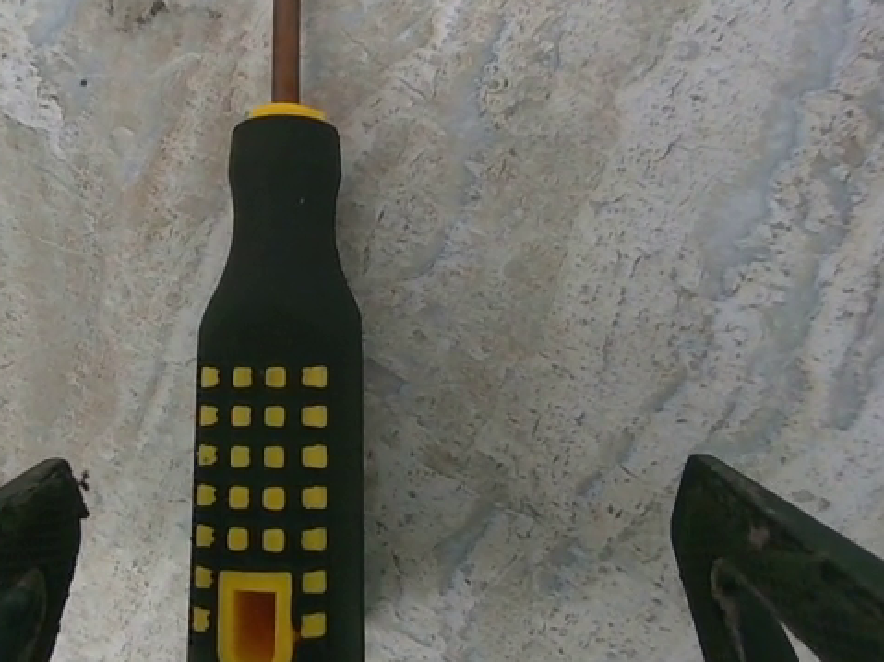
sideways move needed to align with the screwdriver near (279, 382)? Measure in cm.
Looks like 1.4 cm left.

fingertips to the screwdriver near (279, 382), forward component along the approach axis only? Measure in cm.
About 1.4 cm, forward only.

